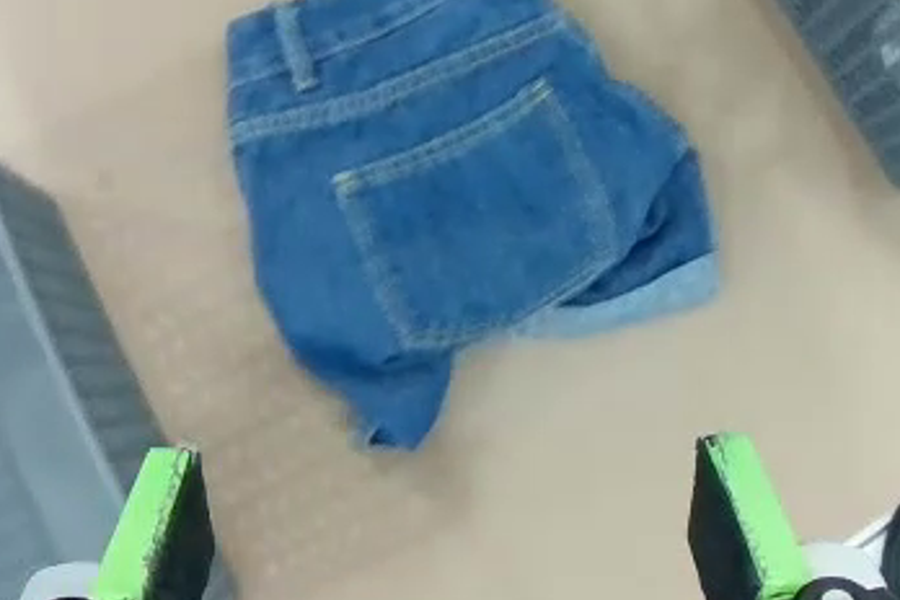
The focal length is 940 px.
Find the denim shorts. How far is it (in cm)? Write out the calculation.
Pixel: (456, 182)
Opposite edges: (255, 268), (622, 83)
Apparent size = sqrt((622 - 255)**2 + (268 - 83)**2) = 411 px
Real size ~ 22.3 cm
Depth = focal length * real size / apparent size = 940 * 22.3 / 411 = 51.0 cm
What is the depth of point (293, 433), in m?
0.512
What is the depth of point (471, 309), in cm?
46.7
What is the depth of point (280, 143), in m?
0.516
